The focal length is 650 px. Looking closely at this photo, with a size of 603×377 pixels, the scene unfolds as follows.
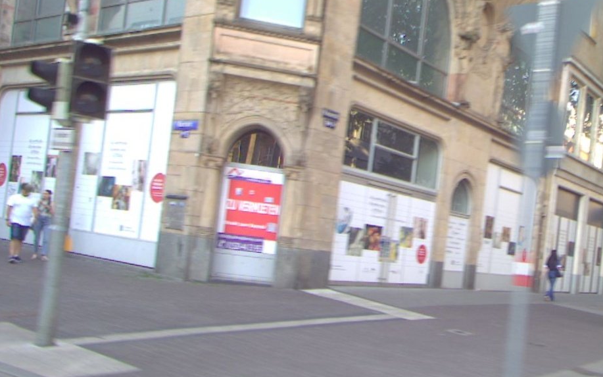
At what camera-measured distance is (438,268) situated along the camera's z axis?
18122mm

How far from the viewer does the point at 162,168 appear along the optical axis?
50.3ft

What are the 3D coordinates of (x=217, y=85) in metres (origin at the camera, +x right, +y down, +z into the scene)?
(-1.57, -1.92, 13.36)

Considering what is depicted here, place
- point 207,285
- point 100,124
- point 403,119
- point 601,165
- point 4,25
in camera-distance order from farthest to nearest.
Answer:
1. point 601,165
2. point 4,25
3. point 403,119
4. point 207,285
5. point 100,124

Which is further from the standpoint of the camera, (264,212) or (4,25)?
(4,25)

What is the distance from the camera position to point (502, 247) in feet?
70.3

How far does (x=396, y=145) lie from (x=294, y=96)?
7.12 meters

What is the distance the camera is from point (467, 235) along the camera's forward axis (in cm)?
1952

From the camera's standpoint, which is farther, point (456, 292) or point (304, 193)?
point (456, 292)

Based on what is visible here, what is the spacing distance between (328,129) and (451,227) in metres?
6.56

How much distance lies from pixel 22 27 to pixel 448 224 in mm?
13316

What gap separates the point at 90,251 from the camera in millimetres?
16734

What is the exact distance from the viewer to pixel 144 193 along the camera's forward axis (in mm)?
15618

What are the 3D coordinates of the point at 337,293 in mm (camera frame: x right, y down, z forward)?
(801, 2250, 14453)

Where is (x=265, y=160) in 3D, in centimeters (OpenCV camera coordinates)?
(-145, -112, 2850)

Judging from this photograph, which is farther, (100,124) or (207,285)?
(207,285)

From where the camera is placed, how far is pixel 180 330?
9.05m

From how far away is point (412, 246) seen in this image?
17.4m

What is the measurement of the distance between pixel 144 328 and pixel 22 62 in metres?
13.1

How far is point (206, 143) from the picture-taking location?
13.8m

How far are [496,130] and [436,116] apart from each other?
124 inches

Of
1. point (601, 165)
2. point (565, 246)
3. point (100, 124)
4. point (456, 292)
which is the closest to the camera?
point (100, 124)

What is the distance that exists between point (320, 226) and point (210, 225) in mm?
2263
